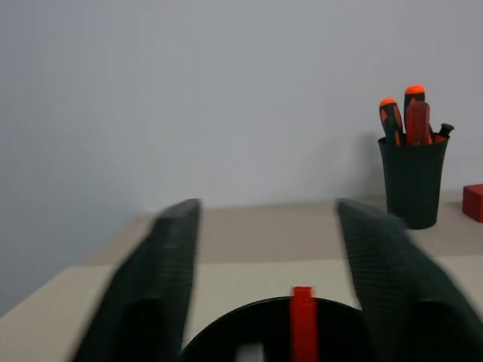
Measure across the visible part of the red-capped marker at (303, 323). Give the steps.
Actual size ≈ 1.2 cm
Opposite edges: (291, 324), (316, 323)
Size in pixels = √((316 − 291)² + (324 − 323)²) = 25 px
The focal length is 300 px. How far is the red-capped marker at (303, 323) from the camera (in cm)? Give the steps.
Distance from the camera = focal length × actual size / size in pixels = 300 × 1.2 / 25 = 14.4 cm
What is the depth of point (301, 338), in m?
0.136
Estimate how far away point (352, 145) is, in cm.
49.8
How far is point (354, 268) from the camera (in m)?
0.089
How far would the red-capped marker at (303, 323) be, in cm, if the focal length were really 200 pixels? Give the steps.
Distance from the camera = focal length × actual size / size in pixels = 200 × 1.2 / 25 = 9.6 cm
